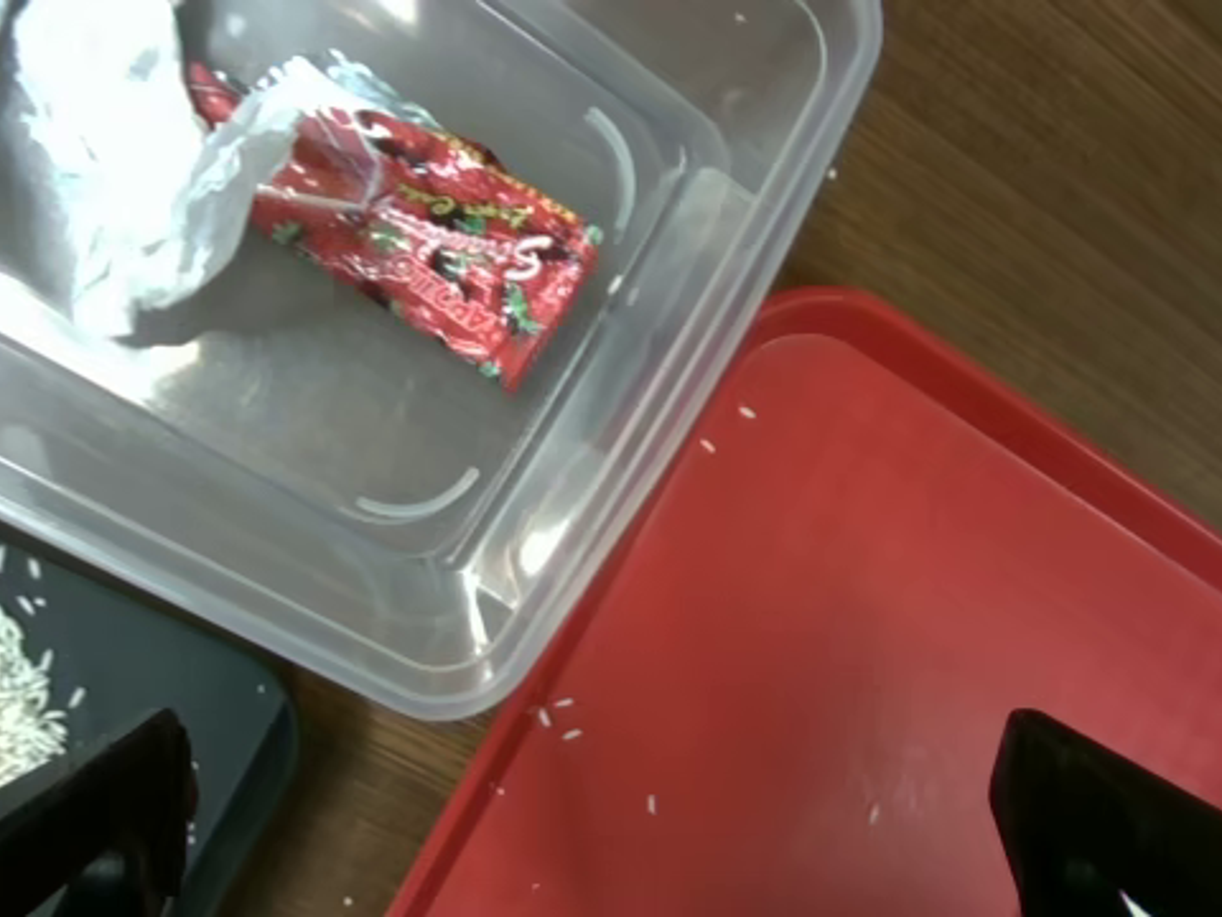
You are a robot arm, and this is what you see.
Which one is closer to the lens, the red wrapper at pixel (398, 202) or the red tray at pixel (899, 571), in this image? The nearer one is the red wrapper.
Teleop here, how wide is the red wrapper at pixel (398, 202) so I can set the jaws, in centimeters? 5.2 centimeters, roughly.
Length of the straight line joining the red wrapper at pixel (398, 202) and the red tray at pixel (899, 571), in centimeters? About 20.9 centimeters.
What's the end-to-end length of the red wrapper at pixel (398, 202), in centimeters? It measures roughly 8.7 centimeters.
